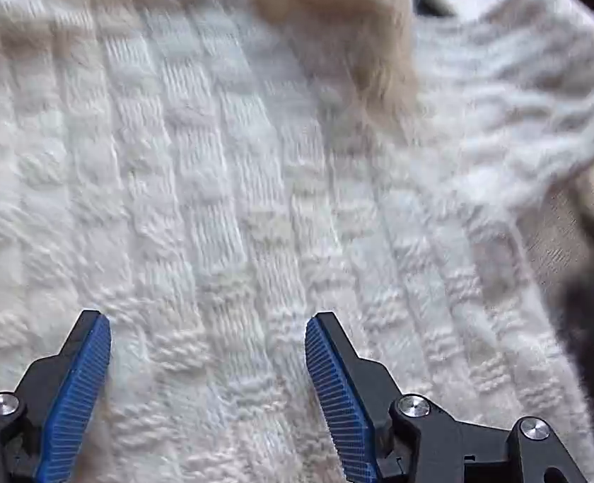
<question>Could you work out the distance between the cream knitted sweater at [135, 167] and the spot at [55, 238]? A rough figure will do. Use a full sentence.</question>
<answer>The estimated distance from the spot at [55, 238] to the cream knitted sweater at [135, 167] is 38 mm.</answer>
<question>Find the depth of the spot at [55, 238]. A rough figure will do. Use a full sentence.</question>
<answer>As far as I can tell, the spot at [55, 238] is 129 mm from the camera.</answer>
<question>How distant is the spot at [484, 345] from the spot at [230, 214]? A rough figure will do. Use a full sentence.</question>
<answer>The estimated distance from the spot at [484, 345] to the spot at [230, 214] is 112 mm.</answer>
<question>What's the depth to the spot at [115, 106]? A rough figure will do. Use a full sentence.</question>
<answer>In this image, the depth of the spot at [115, 106] is roughly 151 mm.</answer>
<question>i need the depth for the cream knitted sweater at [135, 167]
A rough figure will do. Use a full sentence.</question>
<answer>Along the camera's viewing axis, the cream knitted sweater at [135, 167] is 146 mm out.</answer>
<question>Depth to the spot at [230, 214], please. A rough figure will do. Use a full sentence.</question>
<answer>The z-distance from the camera to the spot at [230, 214] is 150 mm.</answer>
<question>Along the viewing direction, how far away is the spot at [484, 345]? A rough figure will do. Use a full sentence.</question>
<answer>Along the camera's viewing axis, the spot at [484, 345] is 161 mm out.</answer>
